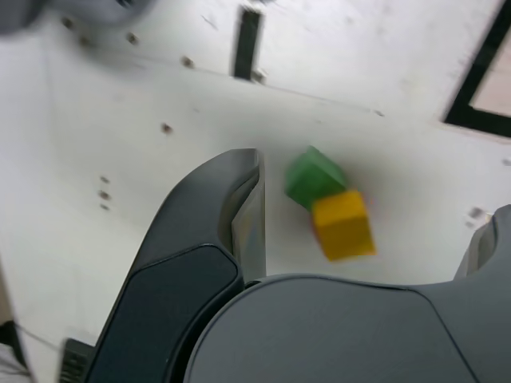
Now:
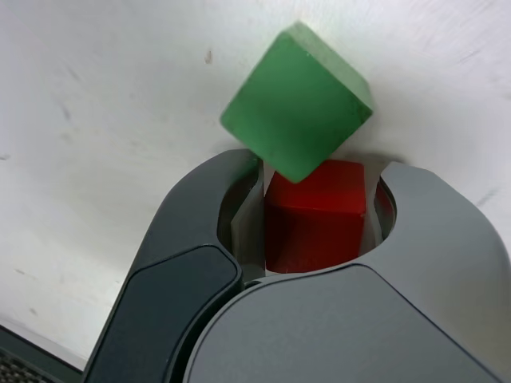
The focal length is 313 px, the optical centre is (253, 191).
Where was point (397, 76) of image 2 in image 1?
[363, 162]
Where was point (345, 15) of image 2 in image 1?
[337, 144]
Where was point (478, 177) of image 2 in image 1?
[411, 194]
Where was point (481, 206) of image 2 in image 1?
[417, 206]
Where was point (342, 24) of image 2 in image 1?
[336, 147]
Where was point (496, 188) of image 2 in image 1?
[421, 197]
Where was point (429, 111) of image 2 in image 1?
[381, 172]
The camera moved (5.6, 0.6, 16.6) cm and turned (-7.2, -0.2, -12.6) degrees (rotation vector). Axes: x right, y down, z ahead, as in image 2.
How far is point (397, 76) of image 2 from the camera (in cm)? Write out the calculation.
Match in image 1: (363, 162)
Lens distortion: small
Without the rotation = (363, 162) rotated by (7.2, 0.2, 12.6) degrees = (374, 147)
Shift in y = 147 − 76 = 71 px
Pixels from centre = 147 − 191 = -44 px
Depth = (focal length × move down − pixels from centre × move ahead) ÷ shift = (313 × 0.6 − (-44) × 16.6) ÷ 71 = (187.8 − (-730.4)) ÷ 71 = 918.2 ÷ 71 = 12.9 cm
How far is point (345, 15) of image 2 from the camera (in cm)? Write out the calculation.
Match in image 1: (337, 144)
Lens distortion: small
Without the rotation = (337, 144) rotated by (7.2, 0.2, 12.6) degrees = (353, 123)
Shift in y = 123 − 15 = 108 px
Pixels from centre = 123 − 191 = -68 px
Depth = (focal length × move down − pixels from centre × move ahead) ÷ shift = (313 × 0.6 − (-68) × 16.6) ÷ 108 = (187.8 − (-1128.8)) ÷ 108 = 1316.6 ÷ 108 = 12.2 cm
